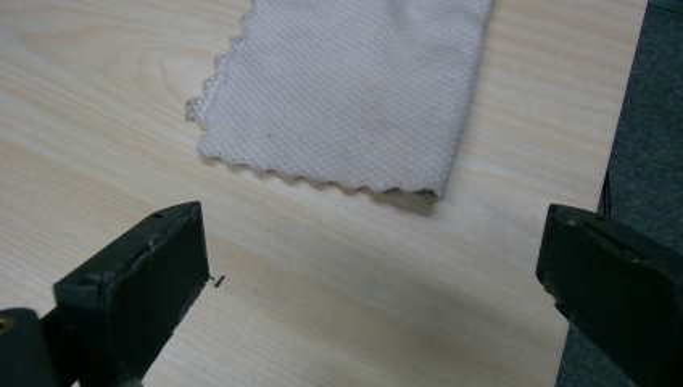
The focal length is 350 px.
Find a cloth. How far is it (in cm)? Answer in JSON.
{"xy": [355, 97], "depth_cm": 16.6}
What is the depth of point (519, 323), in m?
0.130
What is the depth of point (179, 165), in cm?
16.3
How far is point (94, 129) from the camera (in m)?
0.174
